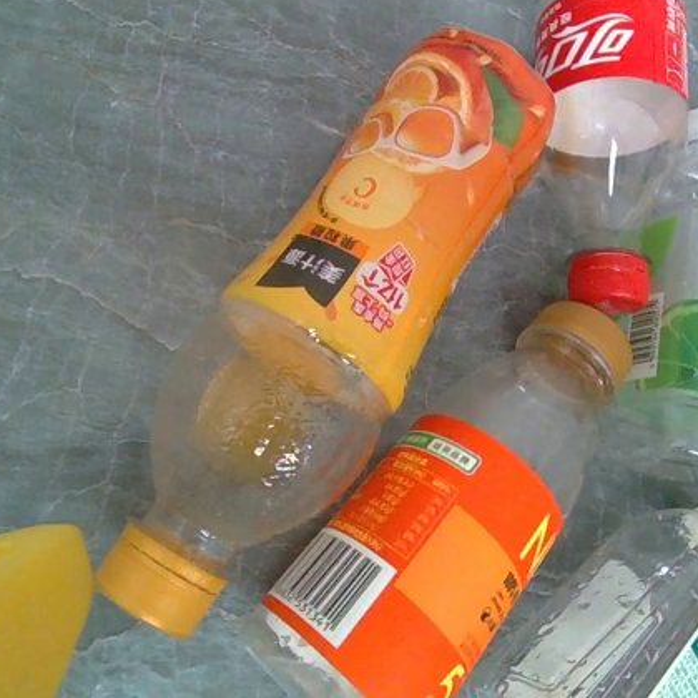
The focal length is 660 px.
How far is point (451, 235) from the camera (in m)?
0.20
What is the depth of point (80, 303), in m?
0.21
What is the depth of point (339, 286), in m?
0.18
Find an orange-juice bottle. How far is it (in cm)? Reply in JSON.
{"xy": [280, 391], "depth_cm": 16.5}
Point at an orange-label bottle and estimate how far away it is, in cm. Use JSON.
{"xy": [401, 590], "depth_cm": 16.8}
